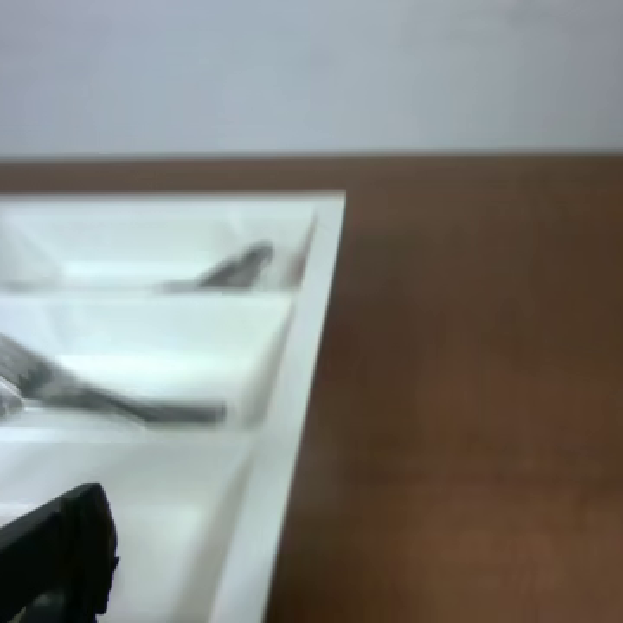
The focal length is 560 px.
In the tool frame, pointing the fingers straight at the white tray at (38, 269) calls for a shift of 0.27 m to the left and 0.08 m down.
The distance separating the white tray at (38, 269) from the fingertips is 0.43 m.
